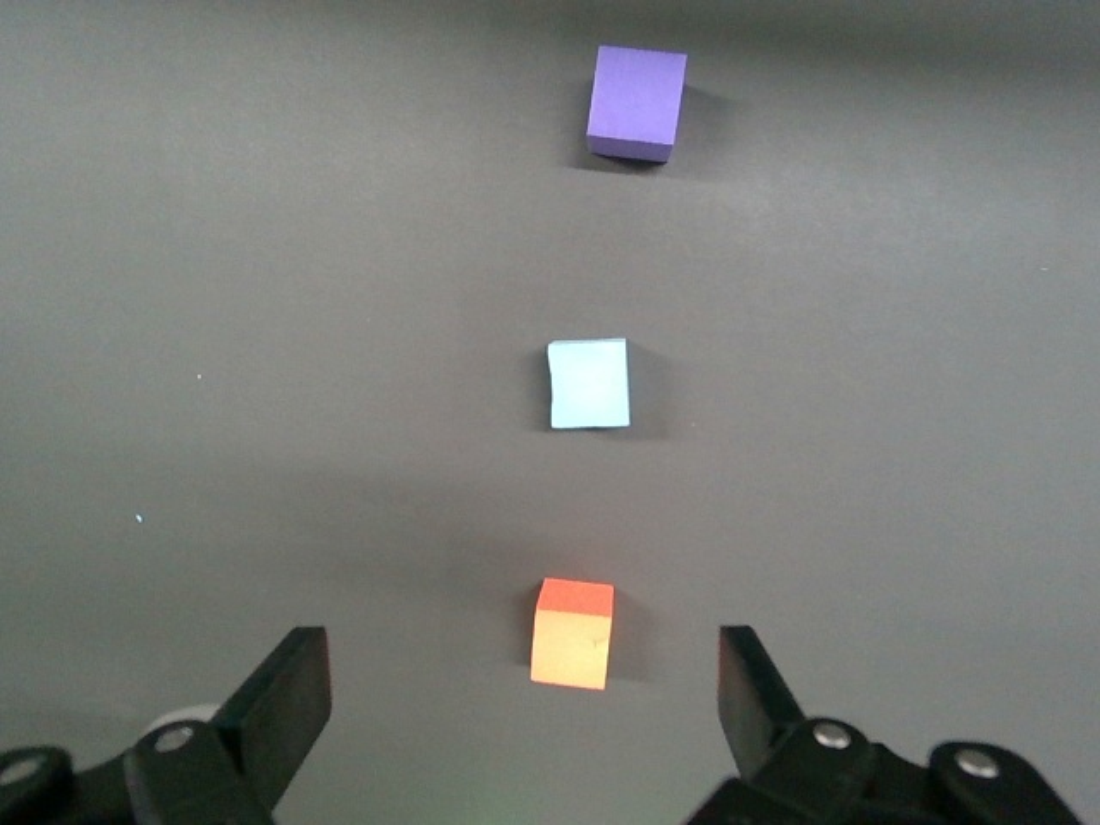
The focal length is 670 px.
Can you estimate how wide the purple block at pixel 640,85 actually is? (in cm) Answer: 6.1 cm or so.
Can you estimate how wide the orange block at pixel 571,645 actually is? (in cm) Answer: 5.8 cm or so.
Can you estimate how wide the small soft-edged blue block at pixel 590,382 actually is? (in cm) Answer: 6.0 cm or so.
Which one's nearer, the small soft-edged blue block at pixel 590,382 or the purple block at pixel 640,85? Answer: I'd say the purple block.
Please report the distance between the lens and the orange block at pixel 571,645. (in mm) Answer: The depth is 528 mm.
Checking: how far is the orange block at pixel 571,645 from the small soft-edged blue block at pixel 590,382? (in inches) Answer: Somewhere around 8.2 in.
